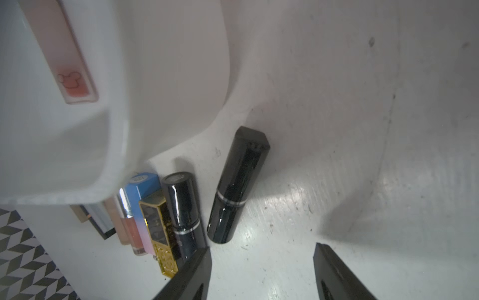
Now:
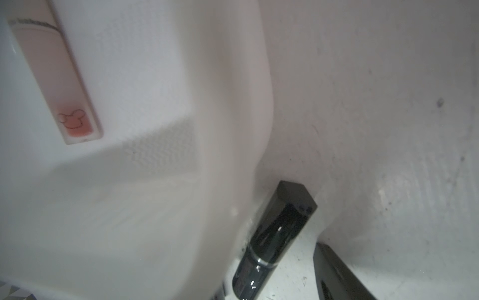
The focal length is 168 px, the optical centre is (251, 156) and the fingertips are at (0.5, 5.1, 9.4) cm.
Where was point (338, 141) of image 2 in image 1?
[290, 88]
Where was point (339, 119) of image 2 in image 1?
[290, 67]
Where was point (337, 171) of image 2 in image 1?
[291, 117]
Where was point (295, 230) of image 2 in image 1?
[253, 168]
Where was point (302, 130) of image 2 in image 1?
[260, 80]
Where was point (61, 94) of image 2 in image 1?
[60, 56]
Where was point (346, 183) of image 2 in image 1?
[299, 128]
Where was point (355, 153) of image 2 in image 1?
[305, 98]
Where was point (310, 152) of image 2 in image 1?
[268, 101]
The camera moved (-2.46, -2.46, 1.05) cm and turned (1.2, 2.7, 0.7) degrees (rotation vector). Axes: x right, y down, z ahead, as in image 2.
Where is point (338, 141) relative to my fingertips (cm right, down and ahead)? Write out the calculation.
Match in image 1: (290, 88)
Lens distortion: small
Corrected for the turn = (290, 88) rotated by (-1.2, -2.7, -0.7) degrees = (281, 92)
Parallax in x = 281 - 338 = -57 px
Pixels from centre = 281 - 251 = 30 px
Depth = (focal length * move right - pixels from centre * move ahead) / parallax = (168 * (-2.46) - 30 * 1.05) / (-57) = (-413.28 - 31.5) / (-57) = -444.78 / (-57) = 7.8 cm
Right of the camera = (x - centre x) * depth / focal length = (338 - 251) * 7.8 / 168 = 4.0 cm
Down from the camera = (y - centre y) * depth / focal length = (141 - 156) * 7.8 / 168 = -0.7 cm
Offset = (right, down, depth) - fingertips = (4.0, -0.7, 7.8) - (0.5, 5.1, 9.4) = (3.5, -5.8, -1.6) cm
Is that point where the fingertips would close? no
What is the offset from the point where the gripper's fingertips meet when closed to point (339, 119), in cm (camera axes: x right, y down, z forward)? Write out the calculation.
Match in image 1: (290, 67)
Lens distortion: small
Corrected for the turn = (290, 67) rotated by (-1.2, -2.7, -0.7) degrees = (280, 72)
Parallax in x = 280 - 339 = -59 px
Pixels from centre = 280 - 251 = 29 px
Depth = (focal length * move right - pixels from centre * move ahead) / parallax = (168 * (-2.46) - 29 * 1.05) / (-59) = (-413.28 - 30.45) / (-59) = -443.73 / (-59) = 7.5 cm
Right of the camera = (x - centre x) * depth / focal length = (339 - 251) * 7.5 / 168 = 3.9 cm
Down from the camera = (y - centre y) * depth / focal length = (119 - 156) * 7.5 / 168 = -1.7 cm
Offset = (right, down, depth) - fingertips = (3.9, -1.7, 7.5) - (0.5, 5.1, 9.4) = (3.4, -6.8, -1.9) cm
Is that point where the fingertips would close? no
